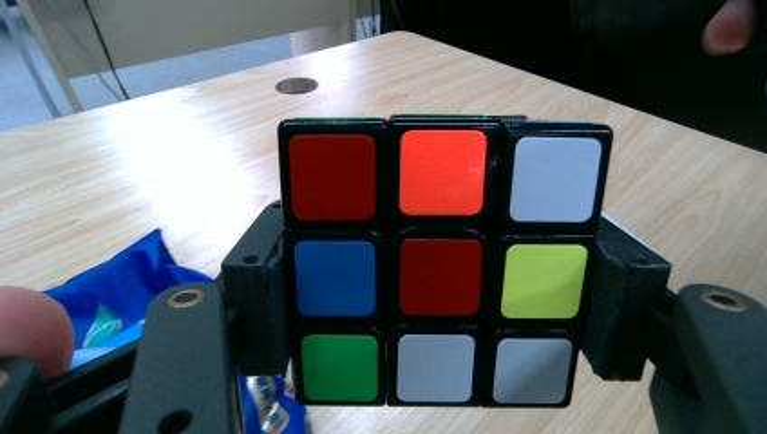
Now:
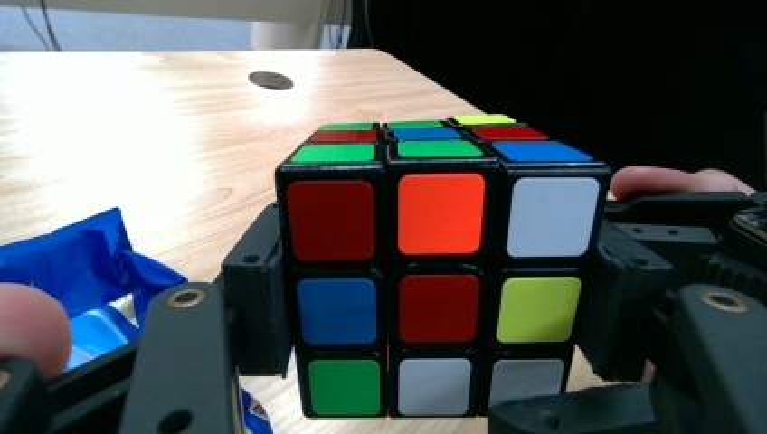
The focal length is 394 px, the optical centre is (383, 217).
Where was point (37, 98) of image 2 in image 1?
[100, 147]
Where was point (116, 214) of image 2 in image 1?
[157, 234]
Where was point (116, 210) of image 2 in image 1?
[157, 231]
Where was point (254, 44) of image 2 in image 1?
[294, 55]
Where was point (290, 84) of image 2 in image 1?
[315, 85]
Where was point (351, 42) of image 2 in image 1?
[383, 29]
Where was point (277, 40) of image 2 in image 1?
[315, 45]
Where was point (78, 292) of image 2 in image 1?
[134, 306]
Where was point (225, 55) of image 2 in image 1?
[253, 71]
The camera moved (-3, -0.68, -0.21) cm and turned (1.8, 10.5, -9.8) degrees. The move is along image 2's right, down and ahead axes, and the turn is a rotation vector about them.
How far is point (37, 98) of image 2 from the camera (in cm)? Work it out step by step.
In image 1: (100, 147)
Lens distortion: small
Corrected for the turn = (100, 147) rotated by (-1.8, -10.5, 9.8) degrees = (-5, 88)
Disparity in x = -5 - 37 = -42 px
Pixels from centre = -5 - 383 = -388 px
Depth = (focal length * move right - pixels from centre * move ahead) / disparity = (394 * (-3) - (-388) * (-0.21)) / (-42) = (-1182 - 81.48) / (-42) = -1263.48 / (-42) = 30.1 cm
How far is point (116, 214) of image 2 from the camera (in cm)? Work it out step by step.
In image 1: (157, 234)
Lens distortion: small
Corrected for the turn = (157, 234) rotated by (-1.8, -10.5, 9.8) degrees = (48, 199)
Disparity in x = 48 - 116 = -68 px
Pixels from centre = 48 - 383 = -335 px
Depth = (focal length * move right - pixels from centre * move ahead) / disparity = (394 * (-3) - (-335) * (-0.21)) / (-68) = (-1182 - 70.35) / (-68) = -1252.35 / (-68) = 18.4 cm
